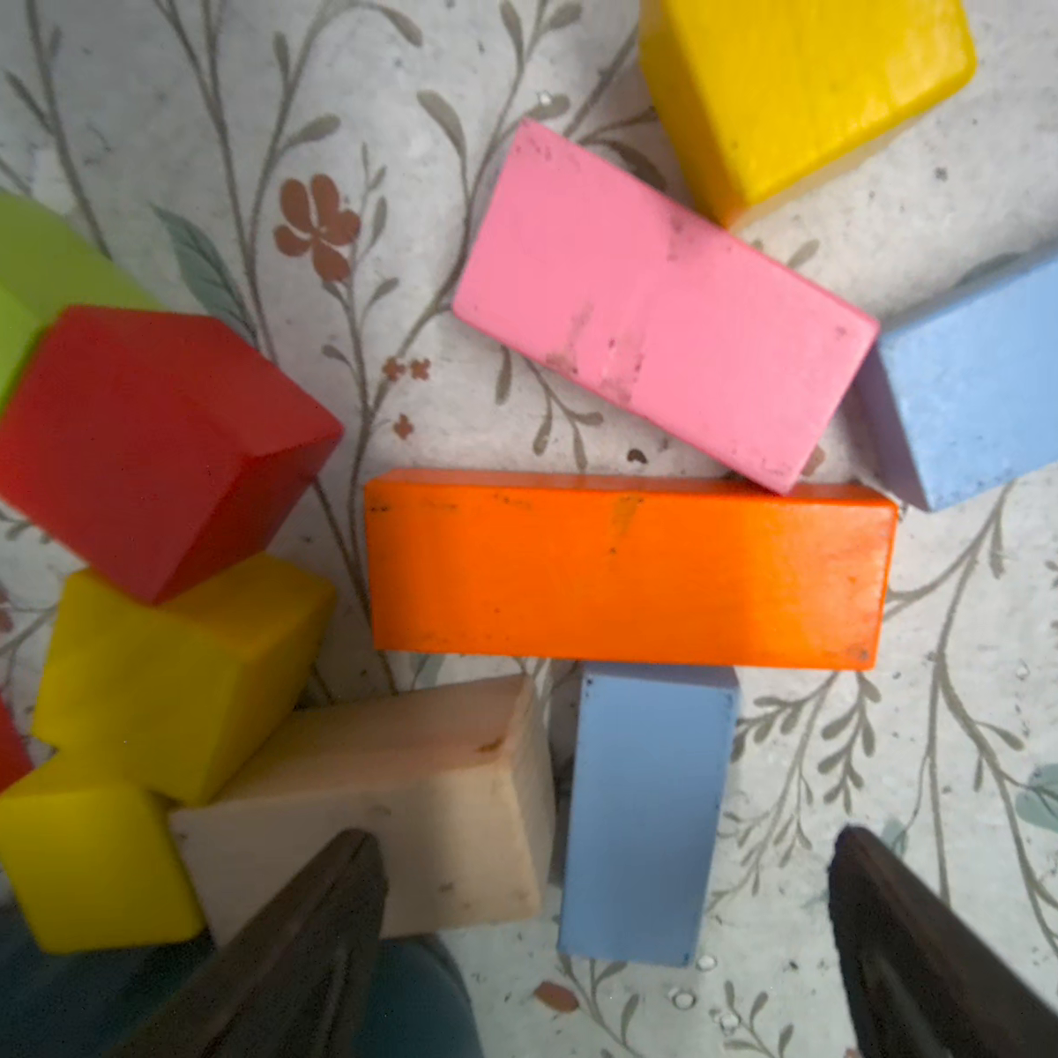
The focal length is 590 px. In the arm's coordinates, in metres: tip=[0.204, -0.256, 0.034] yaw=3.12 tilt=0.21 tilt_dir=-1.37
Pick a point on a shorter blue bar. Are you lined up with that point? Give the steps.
Shorter blue bar: at (646, 804)
Spot straight below the gripper: (623, 783)
Error right in the picture: about 0.004 m
Error up in the picture: about -0.005 m
Picture right, in the arm's axes = (cos(yaw), sin(yaw)) = (cos(3.12), sin(3.12)) = (-1.000, 0.022)
Picture up, in the arm's axes = (-sin(yaw), cos(yaw)) = (-0.022, -1.000)
Move = error right * picture right + error up * picture up = 0.004 * (-1.000, 0.022) + (-0.005) * (-0.022, -1.000) = (-0.004, 0.005) m
Target = tip + move = (0.204, -0.256) + (-0.004, 0.005) = (0.200, -0.251) m
Length of the move = sqrt((-0.004)^2 + 0.005^2) = 0.006 m
Lined up (within 0.02 m)? 0.006 < 0.02, so yes
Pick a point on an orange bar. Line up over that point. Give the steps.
Orange bar: at (627, 569)
Spot straight below the gripper: (623, 783)
Error right in the picture: about 0.001 m
Error up in the picture: about 0.040 m
Picture right, in the arm's axes = (cos(yaw), sin(yaw)) = (cos(3.12), sin(3.12)) = (-1.000, 0.022)
Picture up, in the arm's axes = (-sin(yaw), cos(yaw)) = (-0.022, -1.000)
Move = error right * picture right + error up * picture up = 0.001 * (-1.000, 0.022) + 0.040 * (-0.022, -1.000) = (-0.002, -0.040) m
Target = tip + move = (0.204, -0.256) + (-0.002, -0.040) = (0.202, -0.296) m
Length of the move = sqrt((-0.002)^2 + (-0.040)^2) = 0.040 m
Lined up before the move (within 0.02 m)? 0.040 >= 0.02, so no
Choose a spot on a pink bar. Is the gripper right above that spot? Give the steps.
Pink bar: at (657, 309)
Spot straight below the gripper: (623, 783)
Error right in the picture: about 0.005 m
Error up in the picture: about 0.079 m
Picture right, in the arm's axes = (cos(yaw), sin(yaw)) = (cos(3.12), sin(3.12)) = (-1.000, 0.022)
Picture up, in the arm's axes = (-sin(yaw), cos(yaw)) = (-0.022, -1.000)
Move = error right * picture right + error up * picture up = 0.005 * (-1.000, 0.022) + 0.079 * (-0.022, -1.000) = (-0.007, -0.079) m
Target = tip + move = (0.204, -0.256) + (-0.007, -0.079) = (0.197, -0.335) m
Length of the move = sqrt((-0.007)^2 + (-0.079)^2) = 0.079 m
Lined up (within 0.02 m)? 0.079 >= 0.02, so no
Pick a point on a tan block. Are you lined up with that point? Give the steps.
Tan block: at (398, 797)
Spot straight below the gripper: (623, 783)
Error right in the picture: about -0.034 m
Error up in the picture: about 0.010 m, ignoring height (the point only appears below the landing spot because of the viewpoint)
Picture right, in the arm's axes = (cos(yaw), sin(yaw)) = (cos(3.12), sin(3.12)) = (-1.000, 0.022)
Picture up, in the arm's axes = (-sin(yaw), cos(yaw)) = (-0.022, -1.000)
Move = error right * picture right + error up * picture up = -0.034 * (-1.000, 0.022) + 0.010 * (-0.022, -1.000) = (0.034, -0.011) m
Target = tip + move = (0.204, -0.256) + (0.034, -0.011) = (0.238, -0.267) m
Length of the move = sqrt(0.034^2 + (-0.011)^2) = 0.036 m
Lined up (within 0.02 m)? 0.036 >= 0.02, so no
